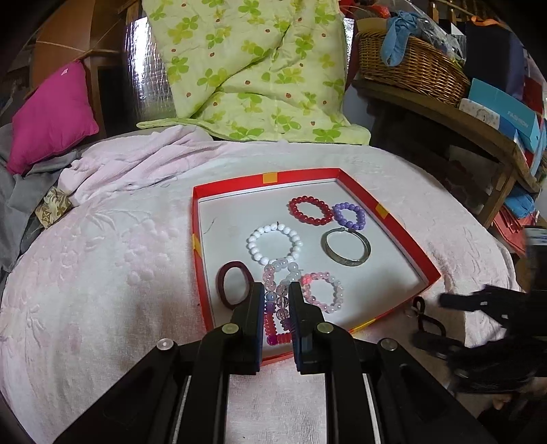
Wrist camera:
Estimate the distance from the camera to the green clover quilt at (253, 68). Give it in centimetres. ~63.6 cm
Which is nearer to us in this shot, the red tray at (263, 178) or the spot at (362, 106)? the red tray at (263, 178)
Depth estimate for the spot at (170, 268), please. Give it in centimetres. ~23.0 cm
